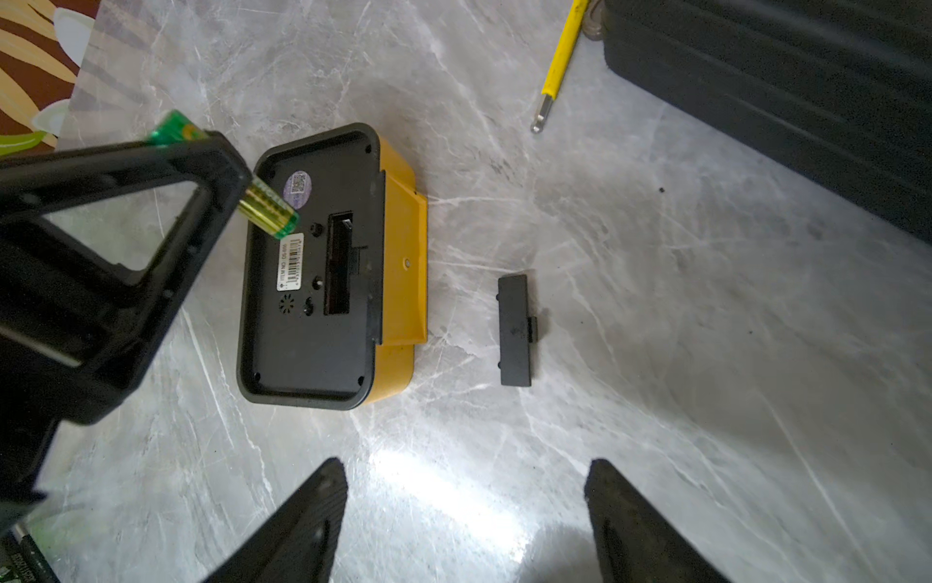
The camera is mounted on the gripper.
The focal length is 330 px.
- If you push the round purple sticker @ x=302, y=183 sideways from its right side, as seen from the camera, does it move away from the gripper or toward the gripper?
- Away from the gripper.
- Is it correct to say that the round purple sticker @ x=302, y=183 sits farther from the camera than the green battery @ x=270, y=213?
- Yes.
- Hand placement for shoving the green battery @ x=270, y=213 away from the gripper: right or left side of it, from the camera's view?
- Right.
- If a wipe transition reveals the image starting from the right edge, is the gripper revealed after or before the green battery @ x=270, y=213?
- Before.
